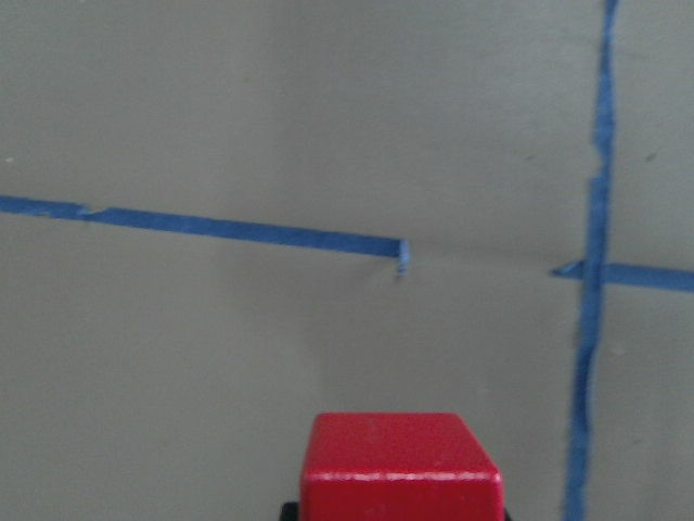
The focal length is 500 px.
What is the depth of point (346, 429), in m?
0.134
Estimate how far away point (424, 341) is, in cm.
25.0
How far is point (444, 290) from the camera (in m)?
0.250
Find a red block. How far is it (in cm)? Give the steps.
Position in the image: (374, 466)
Edge pixels: (304, 467), (496, 467)
Size in pixels = 496 - 304 = 192 px
True size ≈ 4.3 cm
Depth = focal length * true size / size in pixels = 500 * 4.3 / 192 = 11.2 cm
